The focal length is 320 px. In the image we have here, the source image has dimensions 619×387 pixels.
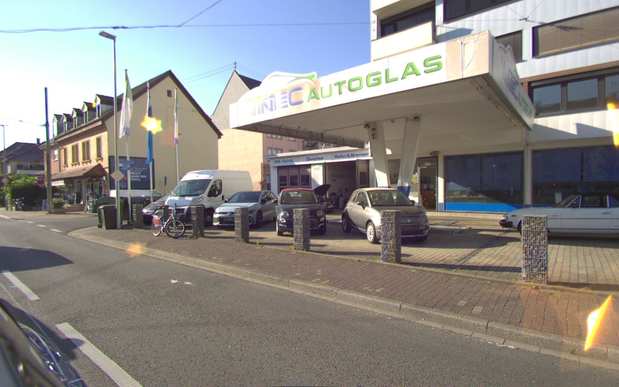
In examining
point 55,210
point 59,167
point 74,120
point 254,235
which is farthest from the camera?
point 59,167

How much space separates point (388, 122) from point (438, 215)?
603 cm

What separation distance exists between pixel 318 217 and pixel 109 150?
24662 millimetres

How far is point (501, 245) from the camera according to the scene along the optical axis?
806 cm

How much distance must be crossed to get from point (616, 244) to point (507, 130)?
764cm

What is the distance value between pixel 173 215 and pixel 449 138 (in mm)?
12800

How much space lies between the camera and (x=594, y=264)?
5.73m

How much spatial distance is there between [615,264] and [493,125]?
930 centimetres

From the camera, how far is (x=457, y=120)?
40.9 ft

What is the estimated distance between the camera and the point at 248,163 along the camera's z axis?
42735 mm

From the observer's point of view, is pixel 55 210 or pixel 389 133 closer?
pixel 389 133

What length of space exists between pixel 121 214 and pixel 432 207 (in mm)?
17577

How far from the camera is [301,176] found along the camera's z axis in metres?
23.2

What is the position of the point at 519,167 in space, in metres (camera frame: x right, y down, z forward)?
(9.64, -1.07, 14.40)

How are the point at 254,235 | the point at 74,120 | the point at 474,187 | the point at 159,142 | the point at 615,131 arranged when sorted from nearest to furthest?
the point at 254,235 < the point at 615,131 < the point at 474,187 < the point at 159,142 < the point at 74,120

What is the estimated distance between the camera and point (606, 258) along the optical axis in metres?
6.24

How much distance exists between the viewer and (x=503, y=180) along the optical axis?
14829 millimetres

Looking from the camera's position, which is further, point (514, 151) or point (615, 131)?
point (514, 151)

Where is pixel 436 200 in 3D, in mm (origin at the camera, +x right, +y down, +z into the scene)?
(6812, 396, 16604)

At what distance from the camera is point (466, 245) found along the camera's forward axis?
27.0 feet

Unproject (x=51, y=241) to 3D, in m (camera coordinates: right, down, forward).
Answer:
(-9.27, 1.73, 11.80)

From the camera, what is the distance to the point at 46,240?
11.9 meters
